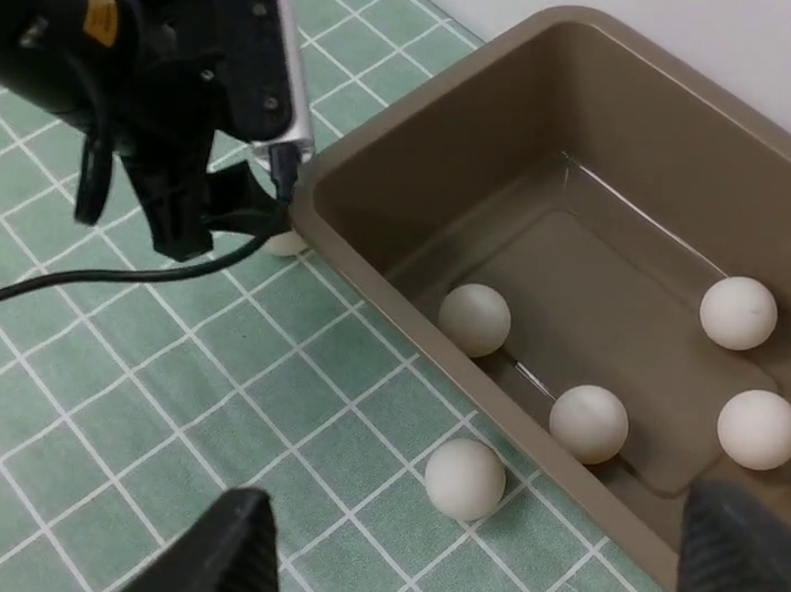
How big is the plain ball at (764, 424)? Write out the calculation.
Physical size ≈ 3.9 cm
Edge pixels: (731, 458), (787, 402)
Size in the image = √((787 − 731)² + (458 − 402)²) = 79 px
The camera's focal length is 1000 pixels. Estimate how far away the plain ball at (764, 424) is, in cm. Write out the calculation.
Distance from the camera = focal length × physical size ÷ size in the image = 1000 × 3.9 ÷ 79 = 49.4 cm
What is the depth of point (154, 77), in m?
0.413
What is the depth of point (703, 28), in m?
0.539
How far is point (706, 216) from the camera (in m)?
0.578
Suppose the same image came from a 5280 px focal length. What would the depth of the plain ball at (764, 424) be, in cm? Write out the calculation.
Distance from the camera = focal length × physical size ÷ size in the image = 5280 × 3.9 ÷ 79 = 260.7 cm
